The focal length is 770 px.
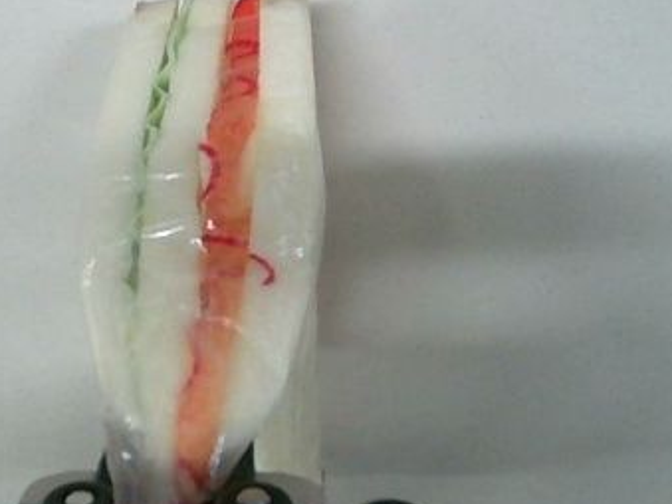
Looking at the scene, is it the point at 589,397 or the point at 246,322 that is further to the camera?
the point at 589,397

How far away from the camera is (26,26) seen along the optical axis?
0.22 metres

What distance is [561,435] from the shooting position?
26.6 centimetres

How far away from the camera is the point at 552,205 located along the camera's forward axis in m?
0.24

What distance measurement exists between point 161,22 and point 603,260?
15.4cm

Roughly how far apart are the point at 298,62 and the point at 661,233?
0.457 ft

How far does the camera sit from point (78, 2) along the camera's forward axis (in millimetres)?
220

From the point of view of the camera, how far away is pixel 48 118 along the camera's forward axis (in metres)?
0.23

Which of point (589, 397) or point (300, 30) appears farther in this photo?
point (589, 397)

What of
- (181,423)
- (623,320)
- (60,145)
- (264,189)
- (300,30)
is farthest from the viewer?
(623,320)

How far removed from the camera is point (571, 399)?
26.3 centimetres

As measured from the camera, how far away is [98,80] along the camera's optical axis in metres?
0.23

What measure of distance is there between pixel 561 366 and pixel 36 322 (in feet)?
0.56

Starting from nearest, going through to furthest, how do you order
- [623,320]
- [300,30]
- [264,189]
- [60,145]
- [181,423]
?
[181,423] → [264,189] → [300,30] → [60,145] → [623,320]

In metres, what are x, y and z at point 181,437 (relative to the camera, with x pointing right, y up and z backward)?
(-0.025, -0.030, -0.125)

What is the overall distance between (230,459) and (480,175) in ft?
0.45

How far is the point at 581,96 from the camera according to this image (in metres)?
0.23

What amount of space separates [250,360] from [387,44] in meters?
0.13

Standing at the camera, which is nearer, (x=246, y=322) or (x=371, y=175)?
(x=246, y=322)

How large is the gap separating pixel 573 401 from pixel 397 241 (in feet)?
0.26

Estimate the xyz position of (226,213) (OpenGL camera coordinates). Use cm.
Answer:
(-2.1, 0.7, -14.3)

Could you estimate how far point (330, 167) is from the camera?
23.6 centimetres

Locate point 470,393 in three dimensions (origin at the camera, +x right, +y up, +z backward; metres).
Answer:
(0.043, -0.045, -0.260)
